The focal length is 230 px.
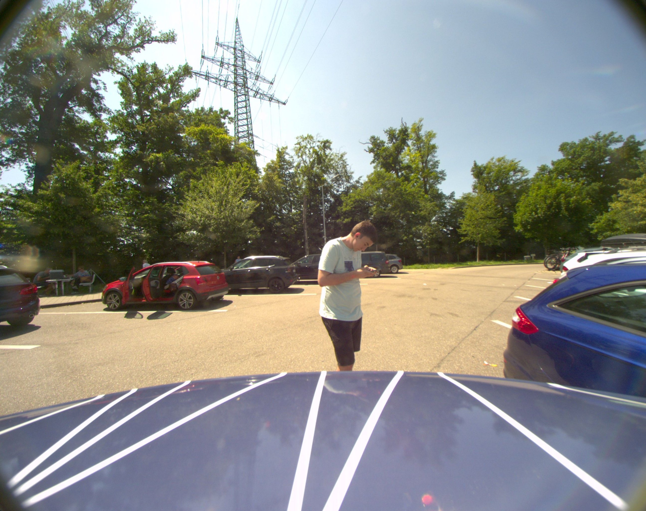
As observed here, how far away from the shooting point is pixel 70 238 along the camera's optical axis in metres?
11.6

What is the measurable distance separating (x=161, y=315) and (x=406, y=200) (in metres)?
26.6

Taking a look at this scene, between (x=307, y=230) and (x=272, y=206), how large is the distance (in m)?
4.68

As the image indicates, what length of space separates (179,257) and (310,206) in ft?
51.2

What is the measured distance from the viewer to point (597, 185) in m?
43.6

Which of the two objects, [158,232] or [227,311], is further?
[158,232]

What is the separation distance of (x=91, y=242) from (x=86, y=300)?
4.48 meters

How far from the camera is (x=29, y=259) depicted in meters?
15.6

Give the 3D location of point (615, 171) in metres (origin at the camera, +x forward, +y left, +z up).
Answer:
(43.98, -56.45, 16.71)

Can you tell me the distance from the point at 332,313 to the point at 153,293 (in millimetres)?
6915

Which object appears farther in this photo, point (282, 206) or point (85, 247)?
point (282, 206)

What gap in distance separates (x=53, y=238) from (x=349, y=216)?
22638 millimetres

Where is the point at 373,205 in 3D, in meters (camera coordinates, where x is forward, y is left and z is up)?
(30.27, -6.53, 6.92)

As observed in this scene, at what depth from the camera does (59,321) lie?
6.60m

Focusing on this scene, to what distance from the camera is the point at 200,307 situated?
310 inches

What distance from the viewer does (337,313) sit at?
6.54 ft

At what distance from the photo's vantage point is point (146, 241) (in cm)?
1894

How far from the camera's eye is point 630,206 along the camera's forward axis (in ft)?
47.8

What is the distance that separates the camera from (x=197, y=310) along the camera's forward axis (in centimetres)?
741

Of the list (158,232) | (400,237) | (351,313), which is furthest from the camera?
(400,237)

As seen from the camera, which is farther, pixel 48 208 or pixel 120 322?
pixel 48 208

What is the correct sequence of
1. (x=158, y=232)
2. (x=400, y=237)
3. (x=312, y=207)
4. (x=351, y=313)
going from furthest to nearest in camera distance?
(x=312, y=207)
(x=400, y=237)
(x=158, y=232)
(x=351, y=313)

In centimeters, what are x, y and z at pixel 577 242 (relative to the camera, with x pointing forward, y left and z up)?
(3645, -4060, 248)
